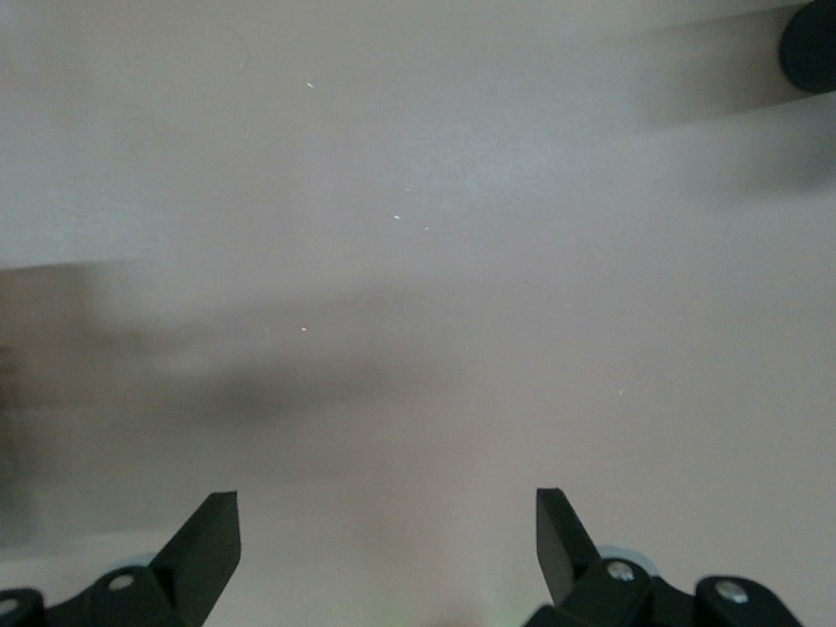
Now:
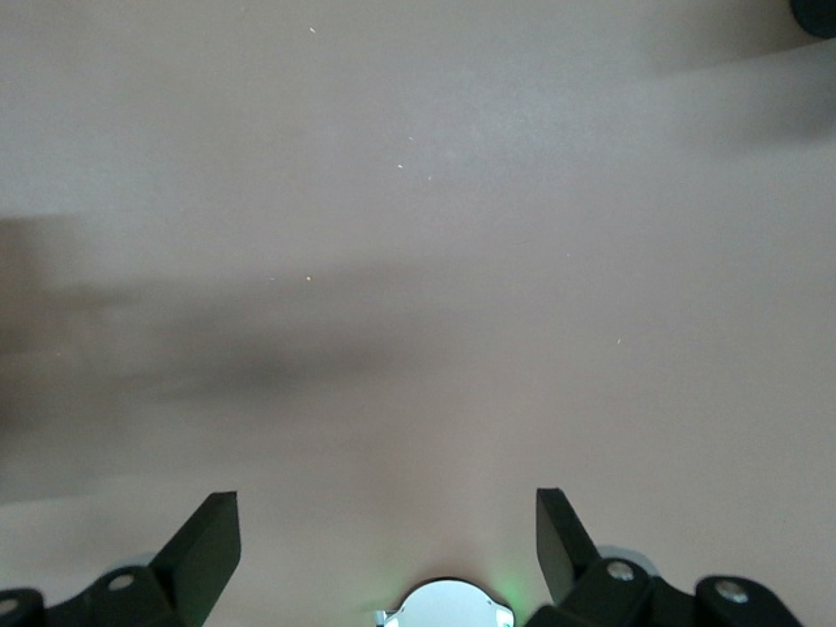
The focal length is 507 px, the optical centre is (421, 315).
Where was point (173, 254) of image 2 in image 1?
[167, 304]
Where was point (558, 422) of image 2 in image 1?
[560, 474]
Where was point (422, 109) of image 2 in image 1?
[419, 161]
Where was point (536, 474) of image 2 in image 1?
hidden
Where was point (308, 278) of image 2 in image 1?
[304, 329]
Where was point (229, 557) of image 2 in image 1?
on the gripper
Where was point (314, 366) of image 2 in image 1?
[309, 417]
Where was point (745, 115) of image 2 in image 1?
[740, 167]
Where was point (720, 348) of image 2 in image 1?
[723, 397]
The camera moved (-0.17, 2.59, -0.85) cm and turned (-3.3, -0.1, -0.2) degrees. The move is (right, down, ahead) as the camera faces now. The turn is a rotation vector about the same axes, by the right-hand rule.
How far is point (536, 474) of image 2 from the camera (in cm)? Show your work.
In image 1: hidden, so can't triangulate
Depth by eye ≈ 67.6 cm
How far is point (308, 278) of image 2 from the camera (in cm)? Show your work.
In image 1: (304, 329)
Lens distortion: small
With the camera's turn undone = (304, 329) rotated by (3.3, 0.1, 0.2) degrees = (305, 299)
Shift in y = 299 - 278 = 21 px
Pixels from centre = 299 - 315 = -16 px
Depth = (focal length × move down - pixels from centre × move ahead) / shift = (507 × 2.59 - (-16) × (-0.85)) / 21 = (1313.13 - 13.6) / 21 = 1299.53 / 21 = 61.9 cm
